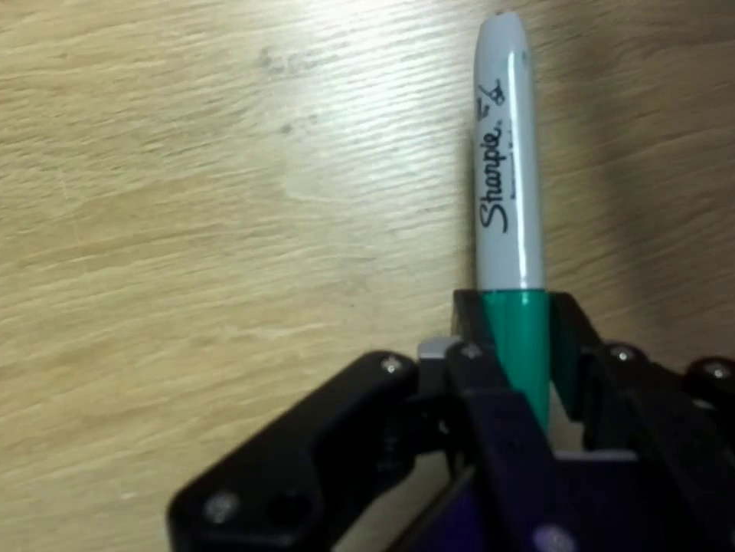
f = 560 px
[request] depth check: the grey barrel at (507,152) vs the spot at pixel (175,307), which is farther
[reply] The spot at pixel (175,307).
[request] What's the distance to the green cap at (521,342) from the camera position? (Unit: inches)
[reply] 6.1 in.
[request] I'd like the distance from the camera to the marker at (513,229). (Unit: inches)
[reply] 6.5 in.
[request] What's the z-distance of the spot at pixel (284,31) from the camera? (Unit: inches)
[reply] 9.3 in.
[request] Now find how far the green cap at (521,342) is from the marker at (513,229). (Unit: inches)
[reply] 1.3 in.
